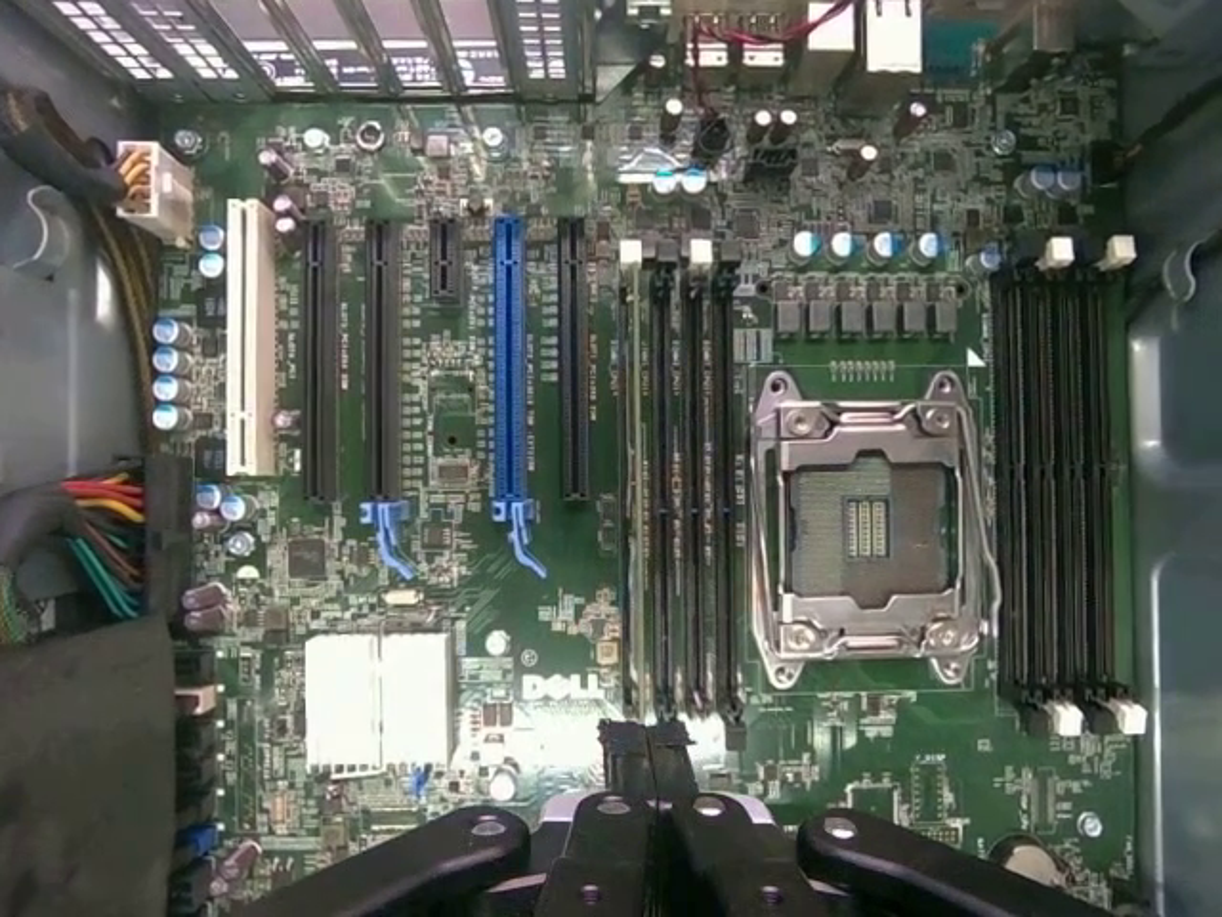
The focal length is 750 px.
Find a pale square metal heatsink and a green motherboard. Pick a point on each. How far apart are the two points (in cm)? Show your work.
Pale square metal heatsink: pixel (379, 702), depth ~ 23.6 cm
Green motherboard: pixel (459, 409), depth ~ 24.8 cm
Offset in the image plane ~ 9.6 cm
Depth offset = 24.8 - 23.6 = 1.2 cm
Straight-line distance = sqrt(offset in the image plane**2 + depth offset**2) = sqrt(9.6**2 + 1.2**2) = 9.7 cm
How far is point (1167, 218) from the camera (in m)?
0.237
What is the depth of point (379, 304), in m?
0.243
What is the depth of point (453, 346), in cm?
24.8
